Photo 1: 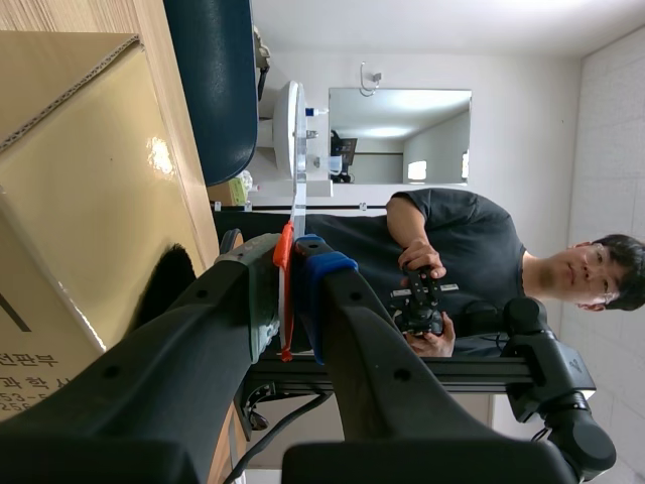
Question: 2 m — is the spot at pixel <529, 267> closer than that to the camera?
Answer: yes

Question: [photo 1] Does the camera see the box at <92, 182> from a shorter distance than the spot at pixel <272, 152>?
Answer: yes

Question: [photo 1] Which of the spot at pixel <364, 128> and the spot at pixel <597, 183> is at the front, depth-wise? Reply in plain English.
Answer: That's the spot at pixel <597, 183>.

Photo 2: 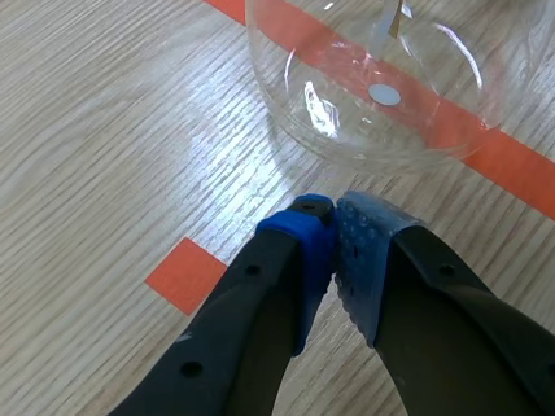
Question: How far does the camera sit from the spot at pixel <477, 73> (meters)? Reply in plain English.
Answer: It's 0.19 m away.

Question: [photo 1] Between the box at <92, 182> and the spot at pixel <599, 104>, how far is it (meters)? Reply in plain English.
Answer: My estimate is 2.95 m.

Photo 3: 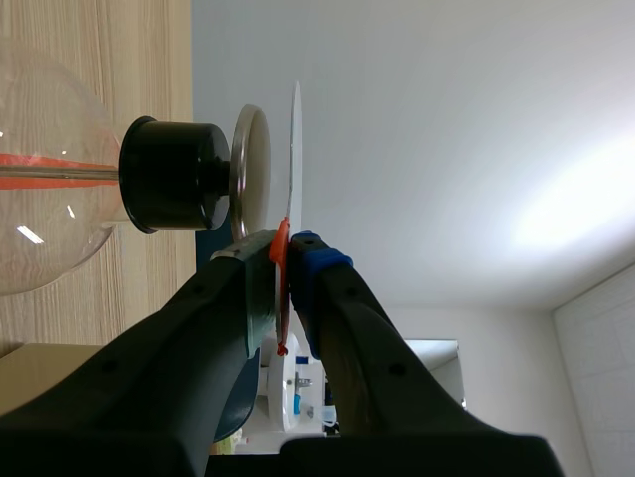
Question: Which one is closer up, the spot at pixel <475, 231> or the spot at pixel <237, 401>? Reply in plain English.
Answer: The spot at pixel <237, 401> is nearer.

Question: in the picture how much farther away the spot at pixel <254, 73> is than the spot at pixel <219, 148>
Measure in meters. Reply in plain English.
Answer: It's 0.97 m deeper.

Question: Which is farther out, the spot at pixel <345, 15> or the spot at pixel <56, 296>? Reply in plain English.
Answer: My answer is the spot at pixel <345, 15>.

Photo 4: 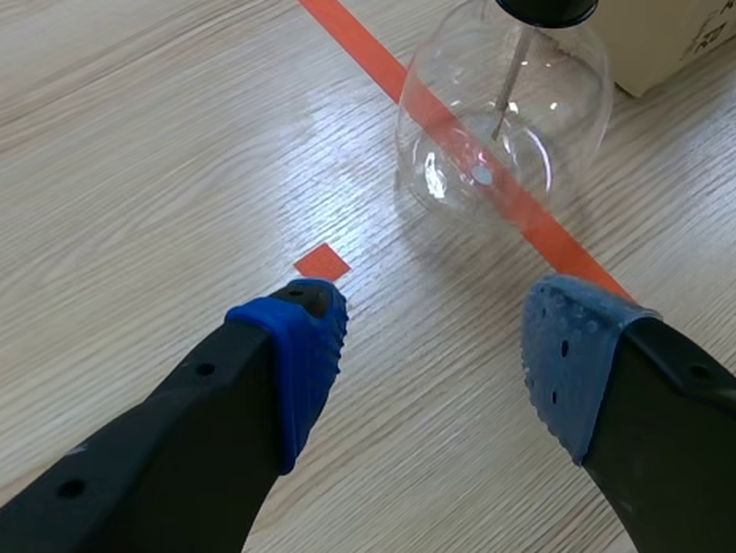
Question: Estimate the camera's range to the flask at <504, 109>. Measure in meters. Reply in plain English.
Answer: I'd estimate 0.25 m.

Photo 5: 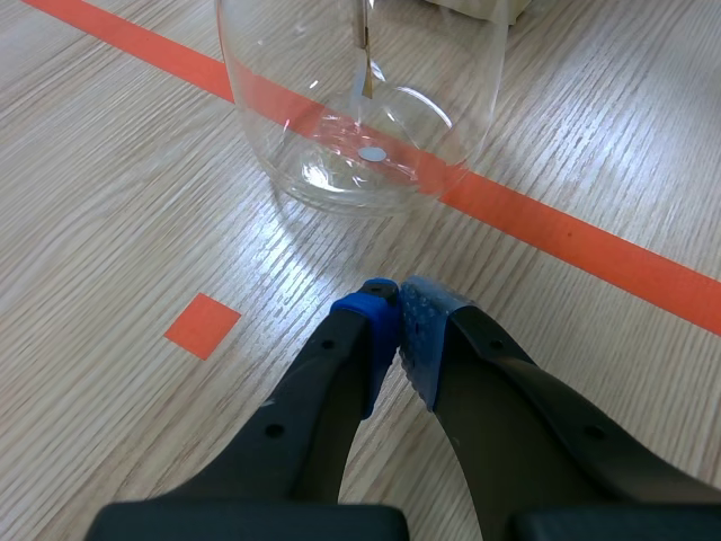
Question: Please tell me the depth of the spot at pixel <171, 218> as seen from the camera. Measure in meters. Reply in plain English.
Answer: Depth: 0.18 m.

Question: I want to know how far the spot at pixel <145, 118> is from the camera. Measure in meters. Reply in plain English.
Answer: That's 0.21 m.

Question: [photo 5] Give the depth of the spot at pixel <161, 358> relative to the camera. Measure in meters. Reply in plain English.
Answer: The depth is 0.15 m.

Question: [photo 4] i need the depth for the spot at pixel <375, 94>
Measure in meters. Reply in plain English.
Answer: 0.35 m, roughly.

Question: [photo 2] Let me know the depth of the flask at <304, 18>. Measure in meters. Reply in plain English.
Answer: That's 0.21 m.

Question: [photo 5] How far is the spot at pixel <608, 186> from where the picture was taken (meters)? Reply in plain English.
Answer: Roughly 0.17 m from the viewpoint.

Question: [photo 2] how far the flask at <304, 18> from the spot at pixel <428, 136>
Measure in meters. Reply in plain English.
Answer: That's roughly 0.08 m.

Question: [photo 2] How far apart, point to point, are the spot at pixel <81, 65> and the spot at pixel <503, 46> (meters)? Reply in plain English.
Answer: Just about 0.17 m.

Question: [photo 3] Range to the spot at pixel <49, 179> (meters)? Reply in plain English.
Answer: Roughly 0.12 m from the viewpoint.

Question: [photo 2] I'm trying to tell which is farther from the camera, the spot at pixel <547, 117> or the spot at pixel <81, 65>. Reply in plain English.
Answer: The spot at pixel <81, 65>, by depth.

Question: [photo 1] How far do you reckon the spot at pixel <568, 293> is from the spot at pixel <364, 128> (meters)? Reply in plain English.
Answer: Just about 2.41 m.

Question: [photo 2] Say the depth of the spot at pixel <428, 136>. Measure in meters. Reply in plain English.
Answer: 0.18 m.

